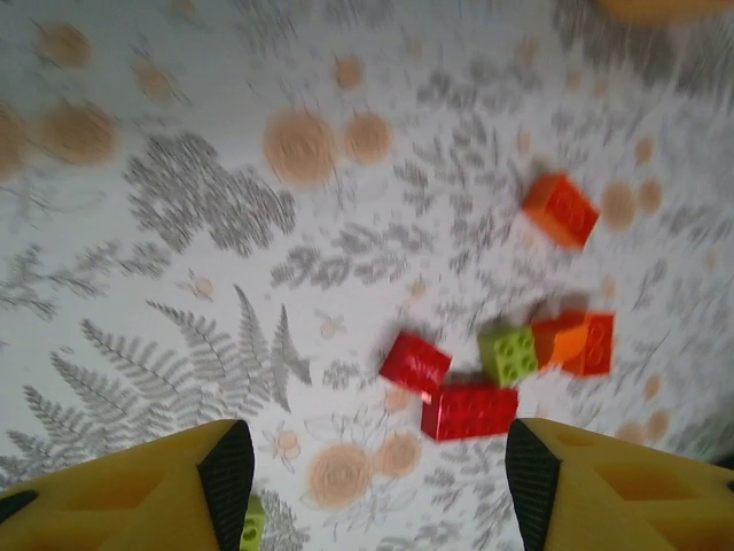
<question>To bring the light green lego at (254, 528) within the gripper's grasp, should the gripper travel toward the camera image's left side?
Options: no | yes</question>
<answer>yes</answer>
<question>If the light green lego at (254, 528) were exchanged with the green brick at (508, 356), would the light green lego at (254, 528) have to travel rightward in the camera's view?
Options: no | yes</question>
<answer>yes</answer>
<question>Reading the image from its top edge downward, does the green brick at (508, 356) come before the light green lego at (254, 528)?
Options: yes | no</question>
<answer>yes</answer>
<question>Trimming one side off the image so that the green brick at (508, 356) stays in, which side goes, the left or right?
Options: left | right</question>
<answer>left</answer>
